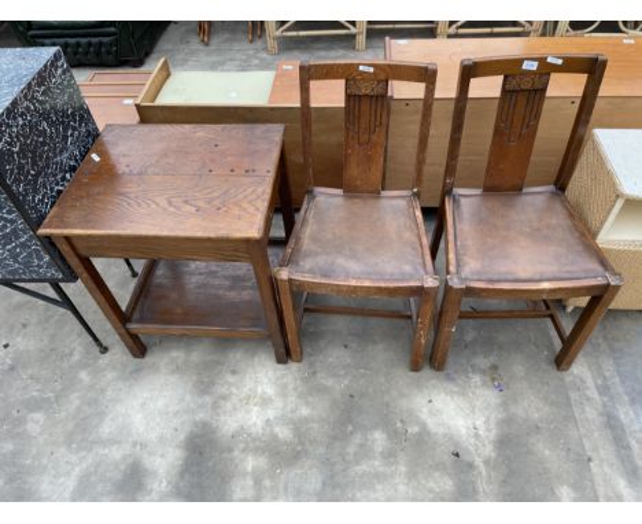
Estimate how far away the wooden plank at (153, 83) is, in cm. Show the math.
Edge pixels: (164, 56), (137, 105)
Actual span ~ 27.6 cm
Apparent span = sqrt((164 - 137)**2 + (105 - 56)**2) = 56 px
Focal length ~ 440 px
Distance = focal length * actual span / apparent span = 440 * 27.6 / 56 = 216.9 cm
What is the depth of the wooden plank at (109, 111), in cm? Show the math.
Edge pixels: (91, 113), (137, 113)
Actual span ~ 23.2 cm
Apparent span = 137 - 91 = 46 px
Distance = focal length * actual span / apparent span = 440 * 23.2 / 46 = 221.9 cm
